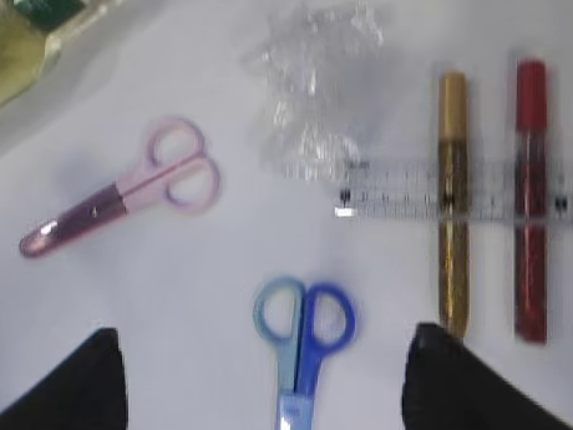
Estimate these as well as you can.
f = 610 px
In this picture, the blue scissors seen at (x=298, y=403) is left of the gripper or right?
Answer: right
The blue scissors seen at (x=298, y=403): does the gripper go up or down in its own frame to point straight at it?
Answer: down
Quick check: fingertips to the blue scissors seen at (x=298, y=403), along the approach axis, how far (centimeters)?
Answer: 14.4
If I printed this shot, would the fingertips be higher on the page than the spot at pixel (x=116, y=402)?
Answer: yes
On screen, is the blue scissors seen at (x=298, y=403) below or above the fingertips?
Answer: below
